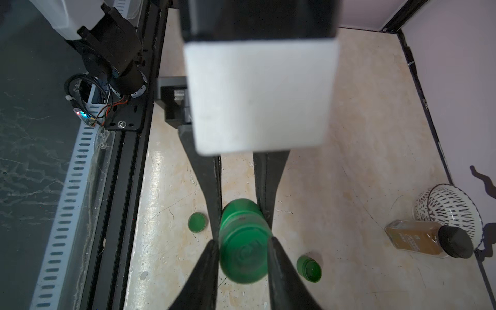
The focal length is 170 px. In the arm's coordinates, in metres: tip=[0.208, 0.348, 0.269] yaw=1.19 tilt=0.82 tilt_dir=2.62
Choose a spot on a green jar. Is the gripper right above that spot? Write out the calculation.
Green jar: pixel (245, 233)
Where the gripper would land: (242, 248)
Error right in the picture ≈ 0.001 m
Error up in the picture ≈ 0.007 m
Picture right, in the arm's axes = (cos(yaw), sin(yaw)) = (cos(1.19), sin(1.19)) = (0.372, 0.928)
Picture up, in the arm's axes = (-sin(yaw), cos(yaw)) = (-0.928, 0.372)
Move = error right × picture right + error up × picture up = 0.001 × (0.372, 0.928) + 0.007 × (-0.928, 0.372) = (-0.006, 0.004) m
Target = tip + move = (0.208, 0.348) + (-0.006, 0.004) = (0.202, 0.352) m
Distance to move = √((-0.006)² + 0.004²) = 0.007 m
Lined up (within 0.02 m)? 0.007 < 0.02, so yes
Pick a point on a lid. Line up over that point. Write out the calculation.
Lid: pixel (197, 221)
Where the gripper would land: (242, 248)
Error right in the picture ≈ -0.046 m
Error up in the picture ≈ 0.007 m
Picture right, in the arm's axes = (cos(yaw), sin(yaw)) = (cos(1.19), sin(1.19)) = (0.372, 0.928)
Picture up, in the arm's axes = (-sin(yaw), cos(yaw)) = (-0.928, 0.372)
Move = error right × picture right + error up × picture up = -0.046 × (0.372, 0.928) + 0.007 × (-0.928, 0.372) = (-0.024, -0.040) m
Target = tip + move = (0.208, 0.348) + (-0.024, -0.040) = (0.184, 0.308) m
Distance to move = √((-0.024)² + (-0.040)²) = 0.047 m
Already lined up (within 0.02 m)? 0.047 ≥ 0.02, so no
